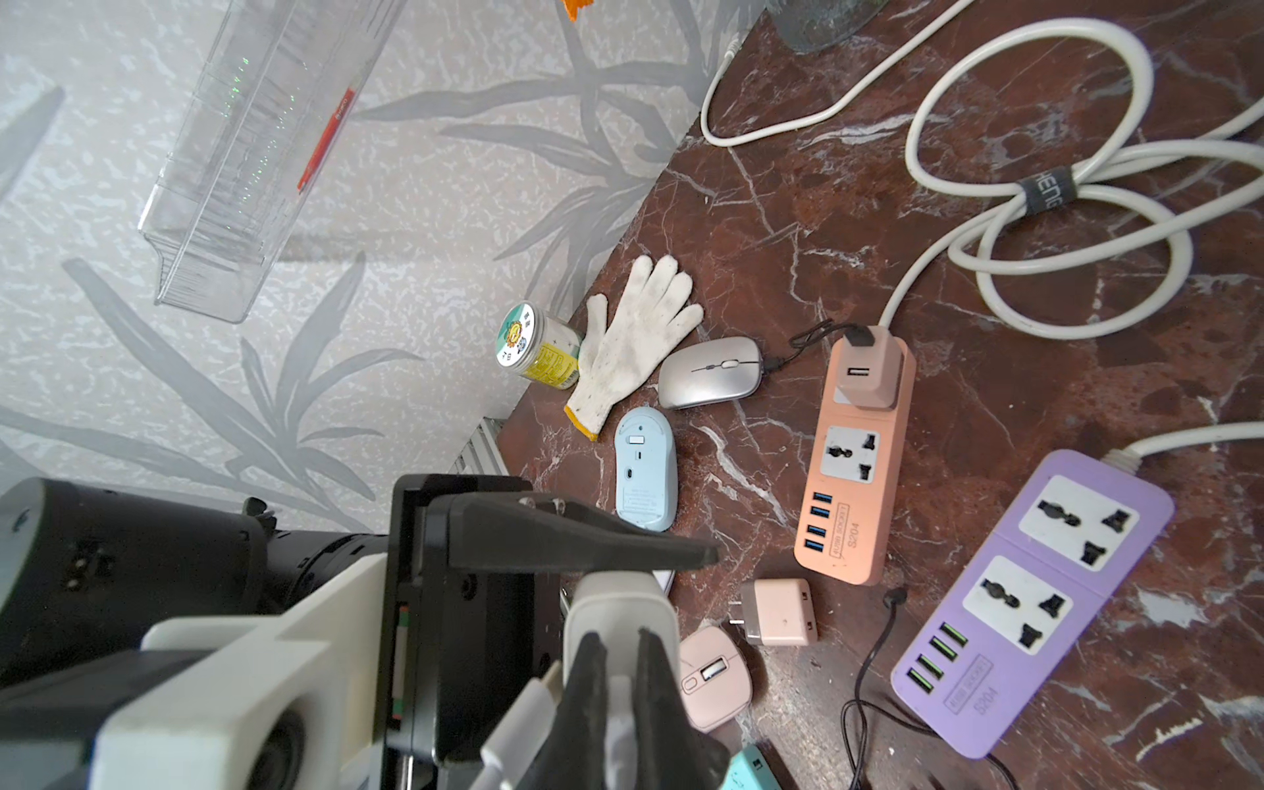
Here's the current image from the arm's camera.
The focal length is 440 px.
depth to the silver wireless mouse:
0.408 m
the silver wireless mouse size along longest axis:
0.101 m
the silver wireless mouse width, estimated:
0.056 m
